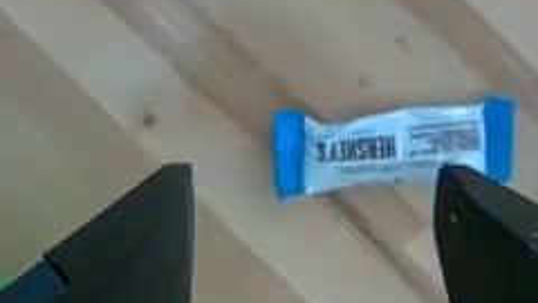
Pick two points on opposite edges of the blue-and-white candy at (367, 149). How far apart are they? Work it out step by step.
Real span ≈ 9.4 cm
Opposite edges: (271, 155), (515, 140)
Span in pixels = √((515 - 271)² + (155 - 140)²) = 244 px
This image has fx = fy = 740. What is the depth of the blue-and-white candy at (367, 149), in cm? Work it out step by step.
Distance from the camera = focal length · real span / span in pixels = 740 · 9.4 / 244 = 28.5 cm
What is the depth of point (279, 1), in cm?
28.9
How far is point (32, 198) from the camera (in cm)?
30.3
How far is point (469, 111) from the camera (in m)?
0.281
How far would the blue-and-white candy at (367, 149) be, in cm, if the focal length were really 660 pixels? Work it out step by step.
Distance from the camera = focal length · real span / span in pixels = 660 · 9.4 / 244 = 25.4 cm
